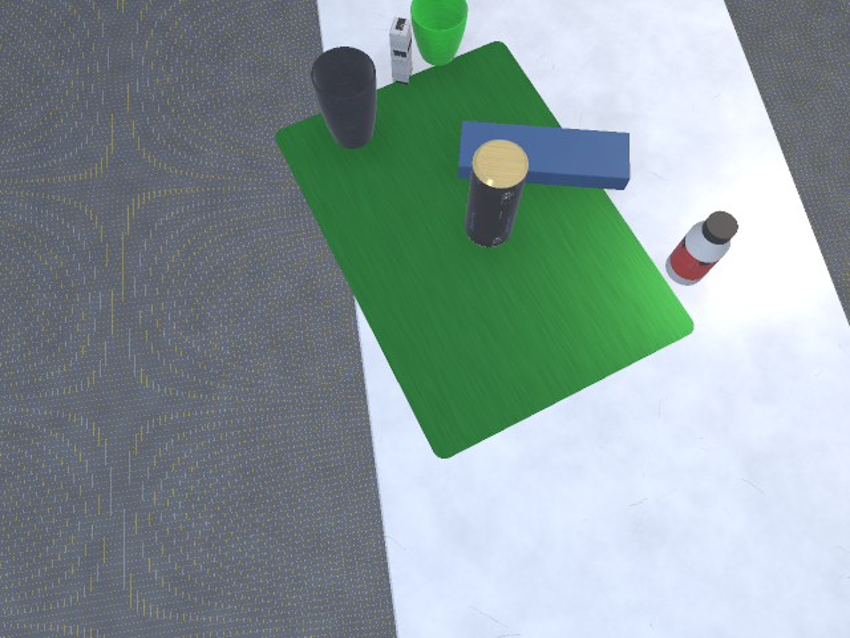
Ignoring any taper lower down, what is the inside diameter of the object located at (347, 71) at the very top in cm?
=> ~6.3 cm.
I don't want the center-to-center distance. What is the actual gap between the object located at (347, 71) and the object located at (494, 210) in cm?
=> ~14.1 cm.
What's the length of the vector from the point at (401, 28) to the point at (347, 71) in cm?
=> ~7.7 cm.
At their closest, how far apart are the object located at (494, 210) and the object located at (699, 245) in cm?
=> ~17.3 cm.
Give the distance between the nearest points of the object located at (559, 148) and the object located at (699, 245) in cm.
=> ~9.1 cm.
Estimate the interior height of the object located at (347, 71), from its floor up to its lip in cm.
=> ~9.9 cm.
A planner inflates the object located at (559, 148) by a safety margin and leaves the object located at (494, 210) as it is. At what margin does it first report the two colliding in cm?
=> ~3.4 cm.
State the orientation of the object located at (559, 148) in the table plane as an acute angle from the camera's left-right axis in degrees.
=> ~5°.
